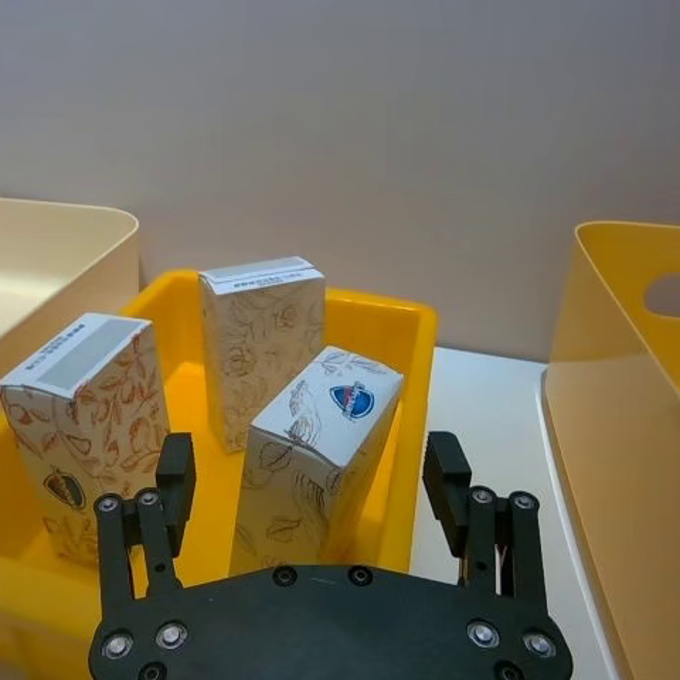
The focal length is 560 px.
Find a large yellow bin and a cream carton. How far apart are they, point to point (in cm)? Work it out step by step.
Large yellow bin: pixel (638, 376), depth ~ 21.8 cm
Cream carton: pixel (84, 403), depth ~ 20.6 cm
Difference in the image plane ~ 21.4 cm
Depth difference = 21.8 - 20.6 = 1.2 cm
Distance = sqrt(difference in the image plane**2 + depth difference**2) = sqrt(21.4**2 + 1.2**2) = 21.4 cm
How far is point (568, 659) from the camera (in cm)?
10.5
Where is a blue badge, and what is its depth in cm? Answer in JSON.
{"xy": [354, 400], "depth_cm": 19.7}
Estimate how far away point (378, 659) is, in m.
0.10
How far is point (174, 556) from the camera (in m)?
0.14
